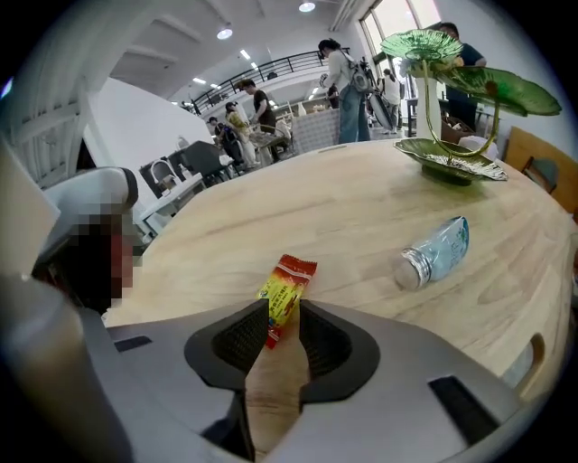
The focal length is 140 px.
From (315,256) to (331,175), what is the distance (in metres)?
0.217

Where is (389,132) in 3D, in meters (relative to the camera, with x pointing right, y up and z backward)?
(2.573, 2.512, -2.493)

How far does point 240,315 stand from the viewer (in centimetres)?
7.3

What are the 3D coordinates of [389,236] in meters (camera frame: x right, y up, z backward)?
(0.111, -0.004, -0.128)

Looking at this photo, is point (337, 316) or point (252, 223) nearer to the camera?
point (337, 316)

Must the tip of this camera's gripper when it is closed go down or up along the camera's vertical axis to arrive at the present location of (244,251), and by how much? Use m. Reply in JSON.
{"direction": "up", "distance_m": 0.027}

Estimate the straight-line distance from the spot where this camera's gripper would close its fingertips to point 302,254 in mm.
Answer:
57

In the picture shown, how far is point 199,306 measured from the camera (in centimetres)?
13.3

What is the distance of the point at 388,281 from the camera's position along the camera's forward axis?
9.7cm

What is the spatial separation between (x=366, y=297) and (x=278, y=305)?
7.2 cm

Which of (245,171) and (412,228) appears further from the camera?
(245,171)

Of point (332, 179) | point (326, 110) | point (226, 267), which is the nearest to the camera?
point (226, 267)

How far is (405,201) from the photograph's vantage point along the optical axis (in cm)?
15.7

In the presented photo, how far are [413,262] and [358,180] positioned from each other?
0.670 ft

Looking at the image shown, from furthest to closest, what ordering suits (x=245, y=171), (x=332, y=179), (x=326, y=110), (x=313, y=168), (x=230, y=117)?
(x=245, y=171) → (x=230, y=117) → (x=326, y=110) → (x=313, y=168) → (x=332, y=179)

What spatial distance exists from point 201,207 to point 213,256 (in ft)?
0.967

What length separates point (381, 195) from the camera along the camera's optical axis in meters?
0.182

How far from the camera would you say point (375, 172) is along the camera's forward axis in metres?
0.243

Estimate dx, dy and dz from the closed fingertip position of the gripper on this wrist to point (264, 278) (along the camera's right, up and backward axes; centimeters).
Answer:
(-1.7, 0.4, -3.3)

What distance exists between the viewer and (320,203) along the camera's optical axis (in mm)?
212

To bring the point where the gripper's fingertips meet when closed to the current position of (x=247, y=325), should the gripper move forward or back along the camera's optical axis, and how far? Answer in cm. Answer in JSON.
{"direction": "back", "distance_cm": 3.3}

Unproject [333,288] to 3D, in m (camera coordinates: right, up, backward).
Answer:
(0.040, -0.048, -0.111)

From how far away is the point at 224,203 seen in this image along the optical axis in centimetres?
36.0

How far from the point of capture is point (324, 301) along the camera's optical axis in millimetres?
105

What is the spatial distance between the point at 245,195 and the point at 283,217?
182 millimetres

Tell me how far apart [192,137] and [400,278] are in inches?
183.38

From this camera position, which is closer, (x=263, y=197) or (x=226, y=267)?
(x=226, y=267)
